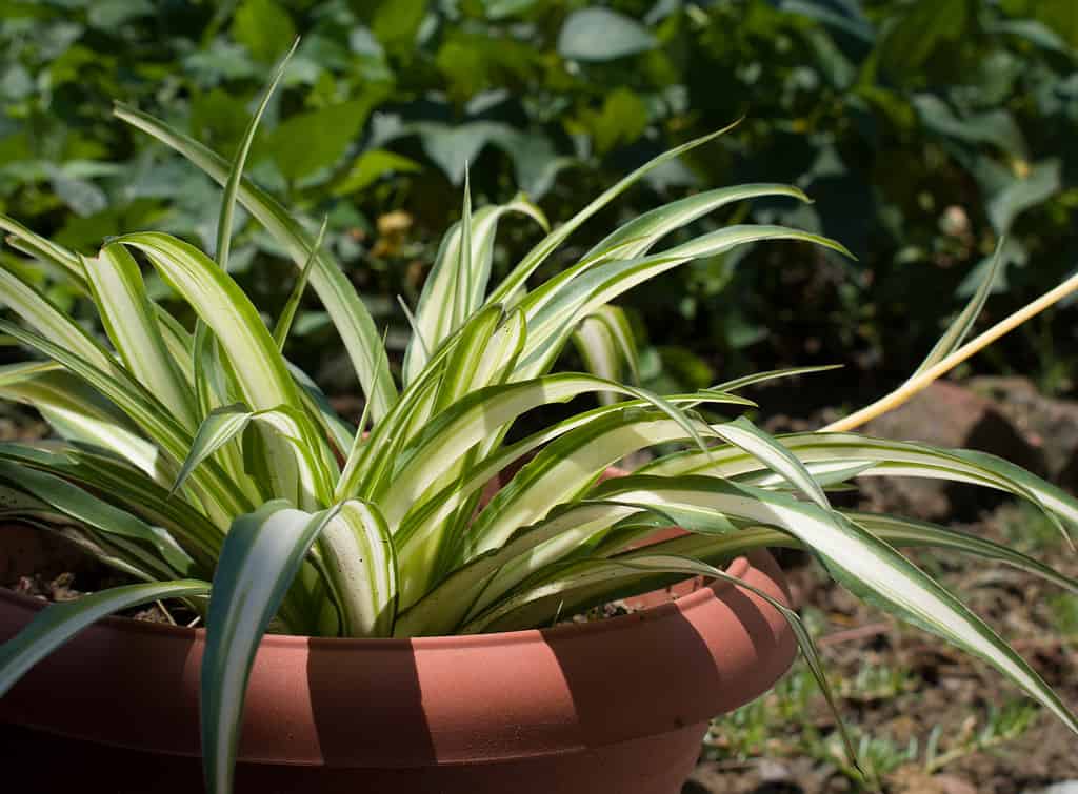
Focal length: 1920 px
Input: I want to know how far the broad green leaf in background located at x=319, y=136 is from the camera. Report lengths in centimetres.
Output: 101.8 centimetres.
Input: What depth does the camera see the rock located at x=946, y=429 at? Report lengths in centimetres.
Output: 121.9 centimetres.
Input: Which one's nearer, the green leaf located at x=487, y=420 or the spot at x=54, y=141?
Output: The green leaf located at x=487, y=420.
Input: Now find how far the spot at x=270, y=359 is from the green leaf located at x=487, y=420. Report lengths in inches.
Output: 3.6 inches.
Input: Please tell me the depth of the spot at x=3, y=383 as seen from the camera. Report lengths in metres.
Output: 0.698 metres.
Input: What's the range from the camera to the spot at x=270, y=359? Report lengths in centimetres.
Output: 70.1 centimetres.
